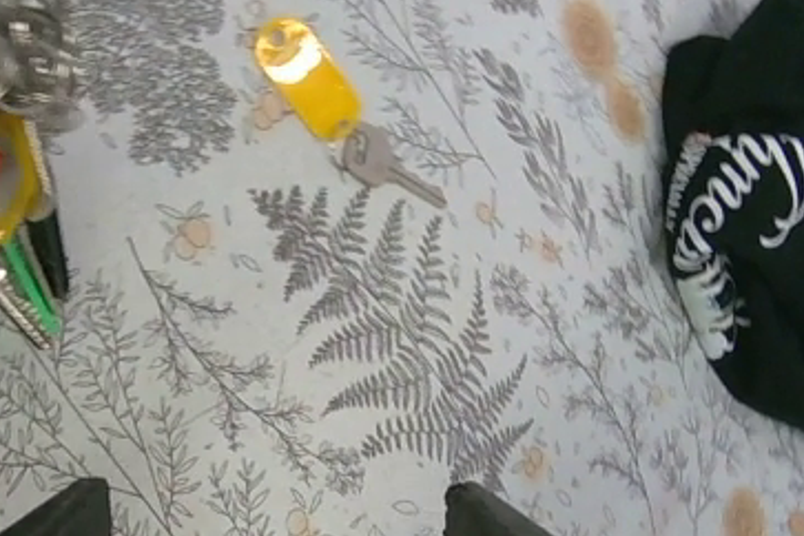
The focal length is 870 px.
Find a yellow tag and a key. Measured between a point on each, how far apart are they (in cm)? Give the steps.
Yellow tag: pixel (289, 52), depth ≈ 31.3 cm
Key: pixel (368, 153), depth ≈ 33.2 cm
Gap across the image ≈ 4.4 cm
Depth gap = 33.2 − 31.3 = 1.9 cm
Total distance = √(gap across the image² + depth gap²) = √(4.4² + 1.9²) = 4.8 cm
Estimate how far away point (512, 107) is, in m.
0.383
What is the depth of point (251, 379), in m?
0.296
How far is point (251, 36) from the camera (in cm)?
30.9
